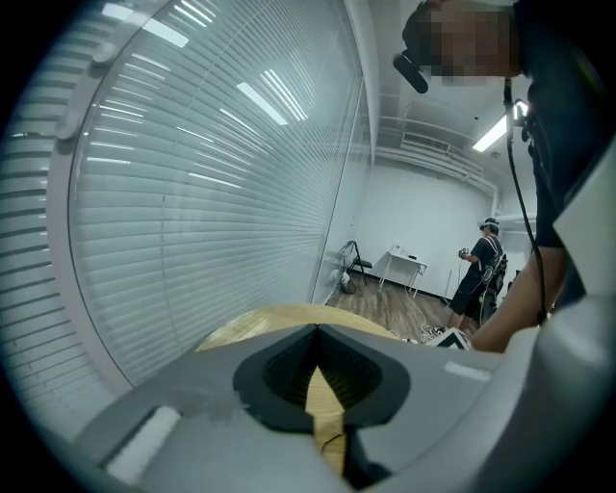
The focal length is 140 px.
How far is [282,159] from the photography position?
405 mm

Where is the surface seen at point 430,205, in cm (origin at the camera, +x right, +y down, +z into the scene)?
(245.0, -90.7, 247.5)

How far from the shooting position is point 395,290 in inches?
105.23

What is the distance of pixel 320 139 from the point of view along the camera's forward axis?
570mm

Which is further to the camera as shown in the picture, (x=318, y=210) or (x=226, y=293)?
(x=318, y=210)

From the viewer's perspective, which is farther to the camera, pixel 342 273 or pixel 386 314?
pixel 342 273

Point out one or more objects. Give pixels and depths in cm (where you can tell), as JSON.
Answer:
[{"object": "small white table", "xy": [404, 261], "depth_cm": 278.2}, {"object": "standing person", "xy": [481, 271]}]

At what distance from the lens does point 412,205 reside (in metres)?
2.61

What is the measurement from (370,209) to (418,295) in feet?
6.89

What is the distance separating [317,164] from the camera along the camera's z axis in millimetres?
614

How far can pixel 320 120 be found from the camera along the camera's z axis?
20.23 inches

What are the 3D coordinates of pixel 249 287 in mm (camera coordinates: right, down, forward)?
(-202, 124, 438)

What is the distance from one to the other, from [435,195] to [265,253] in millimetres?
3526

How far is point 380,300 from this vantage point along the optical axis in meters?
2.16

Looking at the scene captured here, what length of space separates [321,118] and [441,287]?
3.77 meters

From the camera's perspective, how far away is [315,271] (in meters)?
1.03

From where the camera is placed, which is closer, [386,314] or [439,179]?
[386,314]

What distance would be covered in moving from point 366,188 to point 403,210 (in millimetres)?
939
